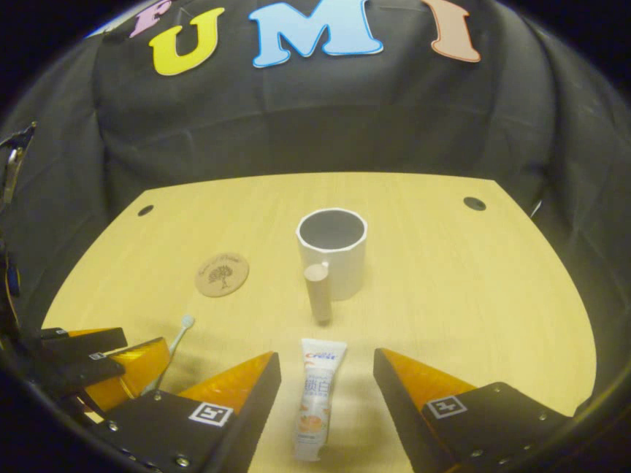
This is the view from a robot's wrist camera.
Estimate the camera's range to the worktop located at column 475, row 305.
Approximately 0.238 metres

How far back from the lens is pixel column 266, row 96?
Approximately 0.524 metres

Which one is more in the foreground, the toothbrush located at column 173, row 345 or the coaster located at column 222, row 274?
The toothbrush

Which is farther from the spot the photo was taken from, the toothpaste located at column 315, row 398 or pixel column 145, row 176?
Pixel column 145, row 176

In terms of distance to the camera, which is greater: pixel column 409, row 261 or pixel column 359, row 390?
Pixel column 409, row 261

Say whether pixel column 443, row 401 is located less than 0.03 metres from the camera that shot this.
No

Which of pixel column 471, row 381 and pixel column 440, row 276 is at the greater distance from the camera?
Pixel column 440, row 276

